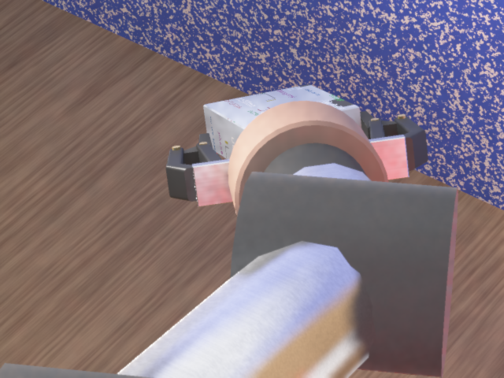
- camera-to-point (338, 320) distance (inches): 25.9
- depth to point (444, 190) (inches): 27.6
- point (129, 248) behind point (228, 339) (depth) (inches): 18.4
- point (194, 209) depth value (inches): 44.0
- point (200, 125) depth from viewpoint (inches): 46.4
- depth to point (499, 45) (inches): 40.1
